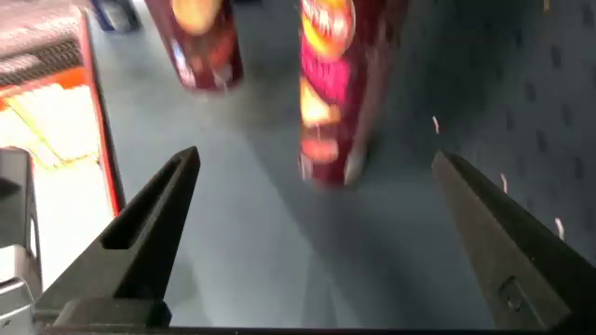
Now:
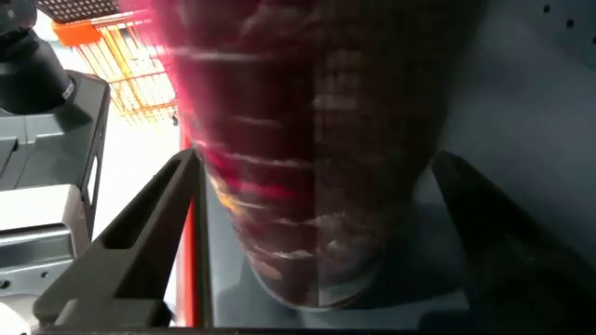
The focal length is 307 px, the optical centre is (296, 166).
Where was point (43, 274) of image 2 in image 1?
[6, 323]
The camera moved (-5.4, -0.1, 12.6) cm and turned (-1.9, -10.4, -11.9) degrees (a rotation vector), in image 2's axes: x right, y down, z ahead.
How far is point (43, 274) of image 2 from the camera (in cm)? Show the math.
In image 1: (6, 323)
Lens distortion: small
Corrected for the turn = (6, 323) rotated by (1.9, 10.4, 11.9) degrees = (79, 242)
Shift in x = 79 − 43 = 36 px
Pixels from centre = 79 − 296 = -217 px
Depth = (focal length × move right − pixels from centre × move ahead) ÷ shift = (307 × (-5.4) − (-217) × 12.6) ÷ 36 = (-1657.8 − (-2734.2)) ÷ 36 = 1076.4 ÷ 36 = 29.9 cm
